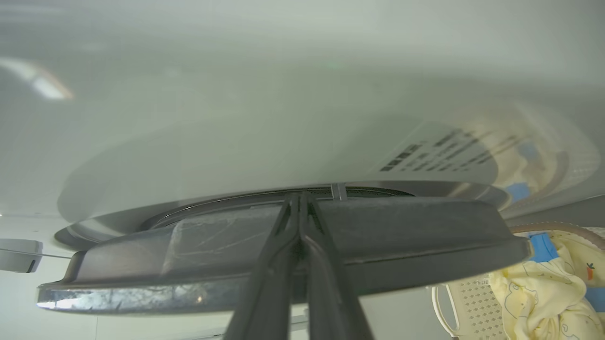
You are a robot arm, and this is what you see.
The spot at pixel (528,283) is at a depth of 14 inches.
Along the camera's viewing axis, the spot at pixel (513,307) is 14 inches out.
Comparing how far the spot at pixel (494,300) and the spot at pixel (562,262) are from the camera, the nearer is the spot at pixel (562,262).
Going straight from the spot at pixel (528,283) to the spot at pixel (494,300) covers 5 inches.
